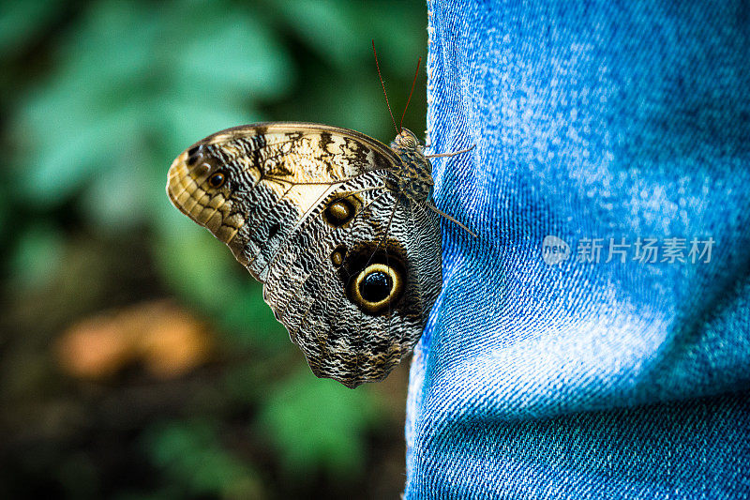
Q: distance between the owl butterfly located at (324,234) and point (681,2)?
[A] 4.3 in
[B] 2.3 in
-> [A]
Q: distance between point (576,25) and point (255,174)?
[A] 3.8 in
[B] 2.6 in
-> [A]
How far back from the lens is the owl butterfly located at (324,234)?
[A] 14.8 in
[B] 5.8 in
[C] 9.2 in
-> [C]
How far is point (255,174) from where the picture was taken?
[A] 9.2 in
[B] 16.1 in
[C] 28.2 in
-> [A]
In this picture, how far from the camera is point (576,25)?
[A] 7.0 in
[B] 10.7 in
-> [A]
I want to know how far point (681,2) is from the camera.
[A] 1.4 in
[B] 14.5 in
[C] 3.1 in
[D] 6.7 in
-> [D]
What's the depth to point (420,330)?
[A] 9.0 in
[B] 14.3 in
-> [A]
